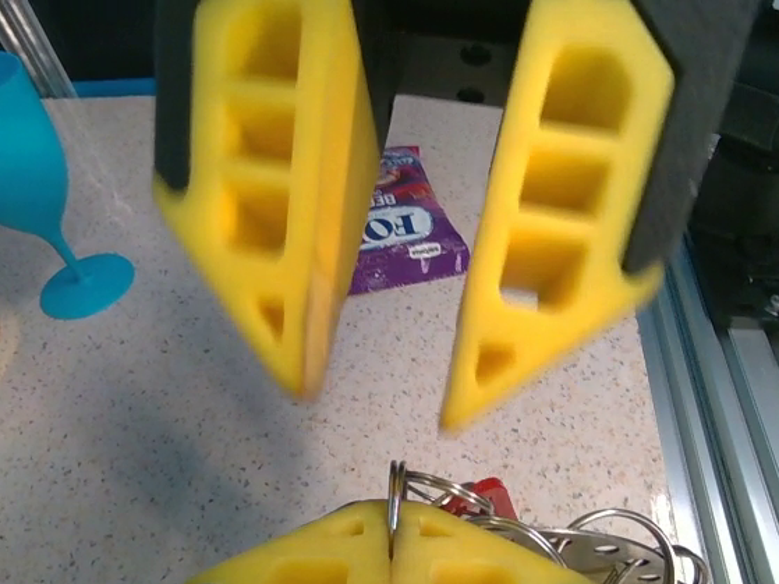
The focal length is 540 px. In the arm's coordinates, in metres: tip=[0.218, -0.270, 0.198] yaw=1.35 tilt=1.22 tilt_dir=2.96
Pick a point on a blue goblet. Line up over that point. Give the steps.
Blue goblet: pixel (9, 154)
Spot straight below the gripper: below the picture
Error right in the picture ≈ -0.233 m
Error up in the picture ≈ 0.251 m
Picture right, in the arm's axes = (cos(yaw), sin(yaw)) = (cos(1.35), sin(1.35)) = (0.219, 0.976)
Picture up, in the arm's axes = (-sin(yaw), cos(yaw)) = (-0.976, 0.219)
Move = error right * picture right + error up * picture up = -0.233 * (0.219, 0.976) + 0.251 * (-0.976, 0.219) = (-0.296, -0.172) m
Goal = tip + move = (0.218, -0.270) + (-0.296, -0.172) = (-0.078, -0.442) m
Length of the move = sqrt((-0.296)^2 + (-0.172)^2) = 0.342 m
Already lined up (within 0.02 m)? 0.342 >= 0.02, so no
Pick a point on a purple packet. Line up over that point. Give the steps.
Purple packet: pixel (406, 230)
Spot straight below the gripper: below the picture
Error right in the picture ≈ -0.007 m
Error up in the picture ≈ 0.292 m
Picture right, in the arm's axes = (cos(yaw), sin(yaw)) = (cos(1.35), sin(1.35)) = (0.219, 0.976)
Picture up, in the arm's axes = (-sin(yaw), cos(yaw)) = (-0.976, 0.219)
Move = error right * picture right + error up * picture up = -0.007 * (0.219, 0.976) + 0.292 * (-0.976, 0.219) = (-0.287, 0.057) m
Goal = tip + move = (0.218, -0.270) + (-0.287, 0.057) = (-0.069, -0.213) m
Length of the move = sqrt((-0.287)^2 + 0.057^2) = 0.293 m
Already lined up (within 0.02 m)? 0.293 >= 0.02, so no
